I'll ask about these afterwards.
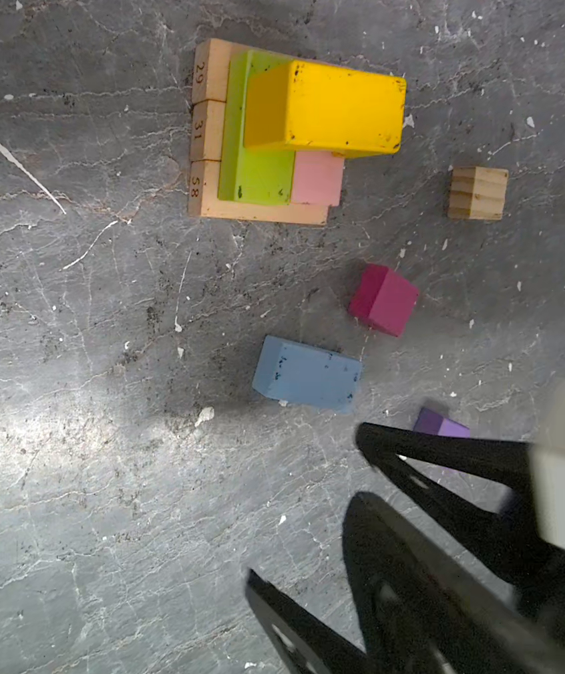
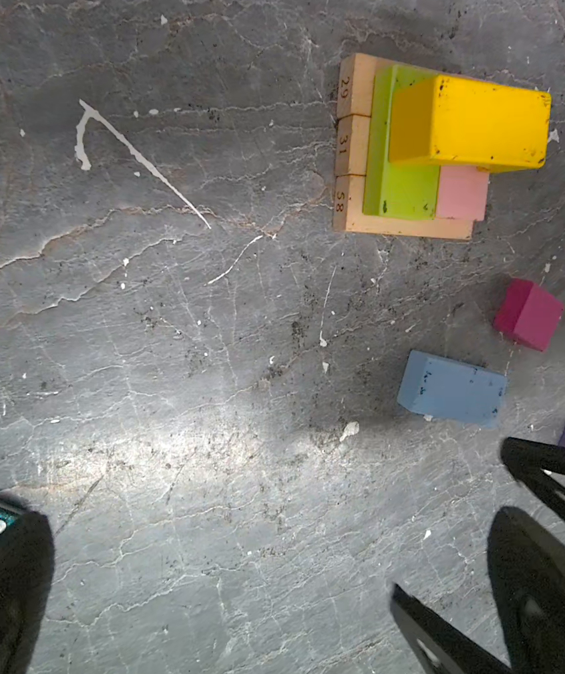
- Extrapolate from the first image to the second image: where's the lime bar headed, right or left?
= right
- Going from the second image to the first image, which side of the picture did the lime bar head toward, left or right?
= left
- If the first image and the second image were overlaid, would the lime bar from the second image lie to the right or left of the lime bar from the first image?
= right
